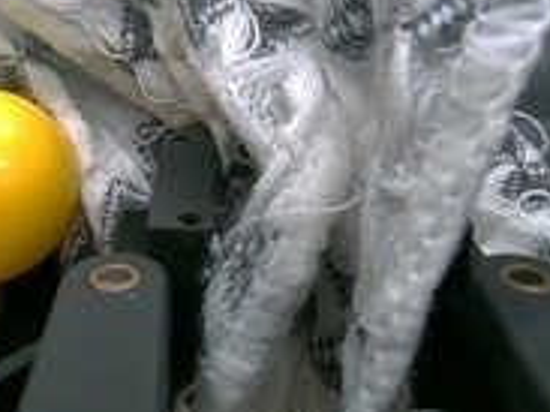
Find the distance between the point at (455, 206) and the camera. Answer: 66 mm
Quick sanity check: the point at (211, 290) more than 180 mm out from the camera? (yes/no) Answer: no
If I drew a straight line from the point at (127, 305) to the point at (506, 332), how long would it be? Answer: 39 mm
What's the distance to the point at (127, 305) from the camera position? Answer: 69 mm
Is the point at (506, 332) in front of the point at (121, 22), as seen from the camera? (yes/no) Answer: yes
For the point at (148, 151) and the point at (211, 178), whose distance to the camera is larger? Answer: the point at (148, 151)
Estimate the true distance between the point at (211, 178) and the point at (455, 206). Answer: 38 mm
